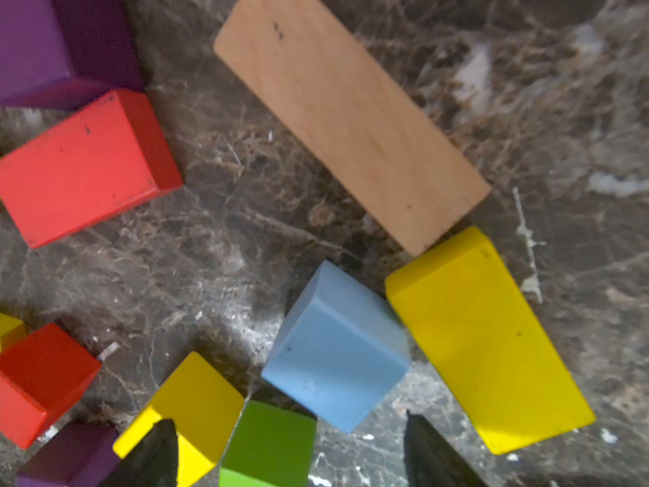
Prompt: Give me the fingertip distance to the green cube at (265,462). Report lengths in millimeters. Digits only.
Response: 25

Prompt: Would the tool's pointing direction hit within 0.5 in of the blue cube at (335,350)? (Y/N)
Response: N

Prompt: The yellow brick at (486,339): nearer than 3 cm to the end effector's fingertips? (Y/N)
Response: N

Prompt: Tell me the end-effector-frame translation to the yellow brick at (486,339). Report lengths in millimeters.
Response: right 54, up 28 and forward 7

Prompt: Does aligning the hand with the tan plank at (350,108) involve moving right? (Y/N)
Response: Y

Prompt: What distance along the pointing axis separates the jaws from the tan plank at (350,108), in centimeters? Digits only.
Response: 2.4

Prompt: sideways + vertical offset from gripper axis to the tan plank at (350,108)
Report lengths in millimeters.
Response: right 14 and up 82

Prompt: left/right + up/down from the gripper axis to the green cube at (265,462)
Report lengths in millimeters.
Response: left 9 and down 23

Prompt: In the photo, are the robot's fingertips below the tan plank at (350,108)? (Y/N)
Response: Y

